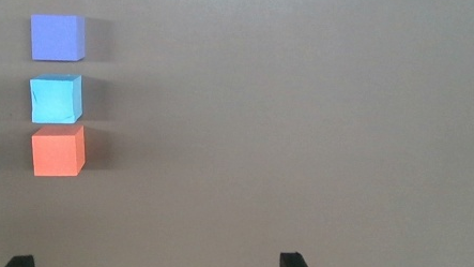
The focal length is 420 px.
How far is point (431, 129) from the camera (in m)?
0.665
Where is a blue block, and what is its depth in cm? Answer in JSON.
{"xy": [58, 35], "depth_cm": 55.8}
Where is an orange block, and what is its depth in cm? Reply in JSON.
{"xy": [58, 145], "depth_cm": 59.2}
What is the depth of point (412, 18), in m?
0.626
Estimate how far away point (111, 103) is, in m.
0.640
